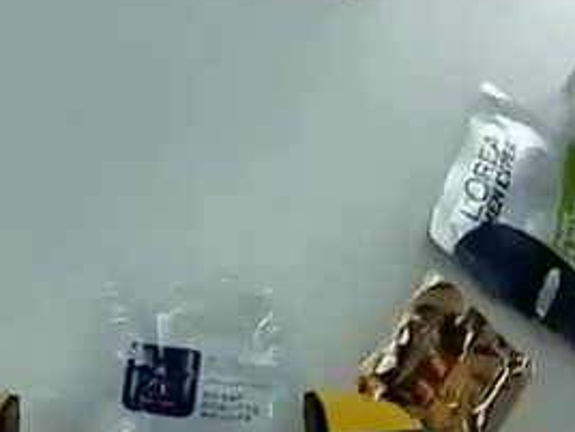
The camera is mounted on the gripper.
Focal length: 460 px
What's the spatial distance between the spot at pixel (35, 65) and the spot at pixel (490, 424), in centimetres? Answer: 25.1 cm
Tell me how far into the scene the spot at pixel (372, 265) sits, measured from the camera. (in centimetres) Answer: 16.8 cm
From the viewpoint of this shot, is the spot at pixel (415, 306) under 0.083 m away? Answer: no
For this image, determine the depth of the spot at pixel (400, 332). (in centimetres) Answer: 15.8 cm
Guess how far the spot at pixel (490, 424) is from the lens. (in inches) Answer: 5.8 in
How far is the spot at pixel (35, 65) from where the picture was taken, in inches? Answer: 7.2 in
